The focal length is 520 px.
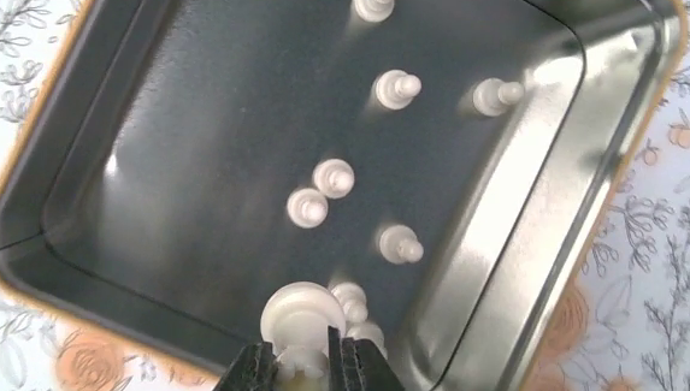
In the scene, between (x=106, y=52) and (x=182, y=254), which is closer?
(x=106, y=52)

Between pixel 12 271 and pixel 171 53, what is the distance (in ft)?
0.324

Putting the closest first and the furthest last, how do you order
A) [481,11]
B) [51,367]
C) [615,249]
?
[51,367] < [481,11] < [615,249]

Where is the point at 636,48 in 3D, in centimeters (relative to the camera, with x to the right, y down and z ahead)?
(10.8, -5.5, 20.2)

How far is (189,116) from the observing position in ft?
0.661

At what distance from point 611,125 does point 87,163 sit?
0.202 m

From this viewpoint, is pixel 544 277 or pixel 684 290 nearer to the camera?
pixel 544 277

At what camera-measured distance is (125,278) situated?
7.89 inches

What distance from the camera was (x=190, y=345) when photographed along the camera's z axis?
6.73 inches

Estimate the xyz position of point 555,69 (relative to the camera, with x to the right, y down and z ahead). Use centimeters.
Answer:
(9.1, -5.5, 23.2)

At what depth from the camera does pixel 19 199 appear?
154 mm

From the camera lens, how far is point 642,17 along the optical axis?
19.5 cm

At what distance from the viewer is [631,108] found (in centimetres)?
19.6

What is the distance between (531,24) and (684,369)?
18.1 cm

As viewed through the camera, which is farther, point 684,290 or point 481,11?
point 684,290

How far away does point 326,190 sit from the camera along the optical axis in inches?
8.25

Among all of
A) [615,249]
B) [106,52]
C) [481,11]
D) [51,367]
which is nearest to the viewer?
[106,52]

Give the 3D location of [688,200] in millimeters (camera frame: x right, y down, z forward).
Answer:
(161, 2, 257)

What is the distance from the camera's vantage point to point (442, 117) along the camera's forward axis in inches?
8.80

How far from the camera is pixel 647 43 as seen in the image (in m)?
0.196

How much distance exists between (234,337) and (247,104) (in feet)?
0.315

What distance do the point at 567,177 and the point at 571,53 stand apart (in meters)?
0.058

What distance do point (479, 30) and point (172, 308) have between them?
17.3 cm
